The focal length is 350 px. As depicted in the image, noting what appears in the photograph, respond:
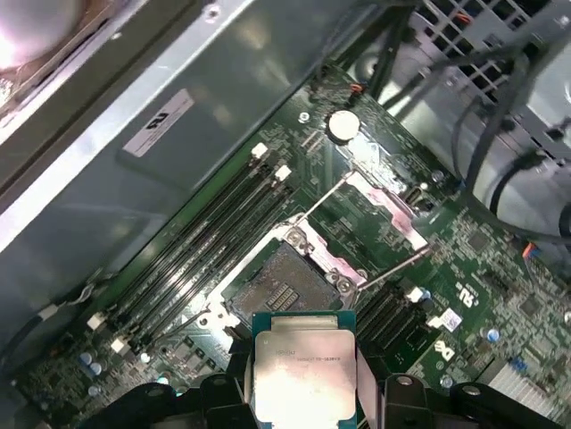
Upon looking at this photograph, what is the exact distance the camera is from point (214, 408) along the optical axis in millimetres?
90

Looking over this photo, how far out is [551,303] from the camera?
9.70 inches

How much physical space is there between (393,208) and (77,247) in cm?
19.0

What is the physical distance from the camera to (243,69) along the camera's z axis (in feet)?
0.489

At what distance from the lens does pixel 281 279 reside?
237 mm

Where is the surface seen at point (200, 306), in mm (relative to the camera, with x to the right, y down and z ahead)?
(-57, 59, 237)

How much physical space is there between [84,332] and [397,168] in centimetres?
24.1

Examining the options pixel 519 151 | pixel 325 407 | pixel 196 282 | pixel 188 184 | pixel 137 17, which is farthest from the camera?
pixel 519 151

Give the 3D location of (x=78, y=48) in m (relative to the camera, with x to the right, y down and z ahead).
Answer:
(-0.153, -0.126, 0.258)

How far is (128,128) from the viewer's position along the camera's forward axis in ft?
0.307

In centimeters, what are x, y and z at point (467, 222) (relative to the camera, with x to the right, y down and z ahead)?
(12.8, 0.3, 24.7)

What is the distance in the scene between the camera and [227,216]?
23.7 cm

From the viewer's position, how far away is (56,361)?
23.4cm

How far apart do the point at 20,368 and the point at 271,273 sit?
164 mm

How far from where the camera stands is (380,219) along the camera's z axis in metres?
0.244

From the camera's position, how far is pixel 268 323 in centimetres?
14.8

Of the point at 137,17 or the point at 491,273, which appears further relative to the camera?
the point at 491,273

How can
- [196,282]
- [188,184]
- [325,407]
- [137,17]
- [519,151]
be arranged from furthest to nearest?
[519,151]
[196,282]
[188,184]
[325,407]
[137,17]

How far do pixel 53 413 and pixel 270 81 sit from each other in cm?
24.8

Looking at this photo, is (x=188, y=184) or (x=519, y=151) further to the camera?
(x=519, y=151)

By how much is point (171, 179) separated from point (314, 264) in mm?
109

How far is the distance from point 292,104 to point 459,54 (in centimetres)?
12.2

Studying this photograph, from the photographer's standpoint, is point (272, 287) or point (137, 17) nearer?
point (137, 17)
